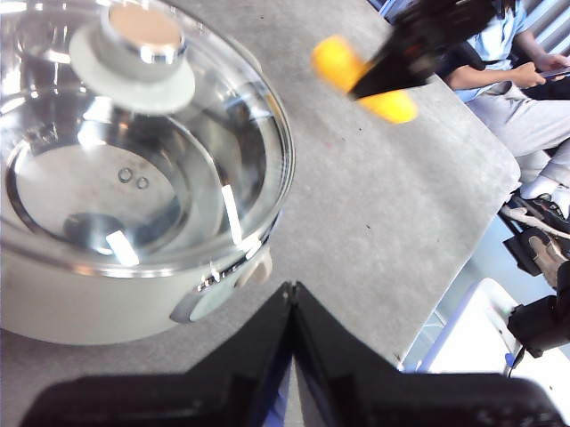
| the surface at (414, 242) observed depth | 54.6 cm |
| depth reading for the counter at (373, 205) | 54.7 cm |
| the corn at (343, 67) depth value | 41.5 cm |
